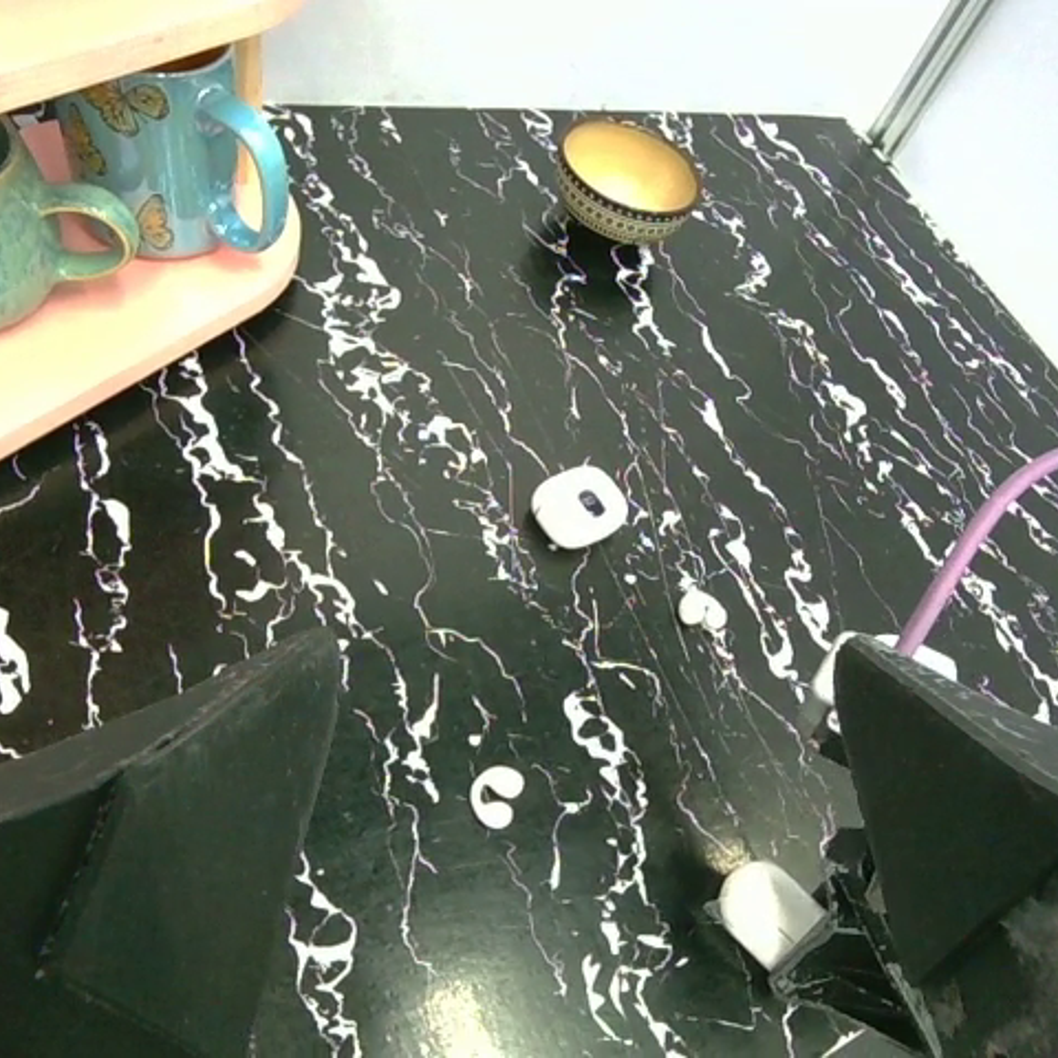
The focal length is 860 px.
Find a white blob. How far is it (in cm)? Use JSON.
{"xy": [497, 781], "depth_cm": 41.4}
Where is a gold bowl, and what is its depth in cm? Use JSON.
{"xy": [629, 186], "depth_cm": 65.5}
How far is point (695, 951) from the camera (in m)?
0.402
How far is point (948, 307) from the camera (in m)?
0.771
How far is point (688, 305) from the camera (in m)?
0.657
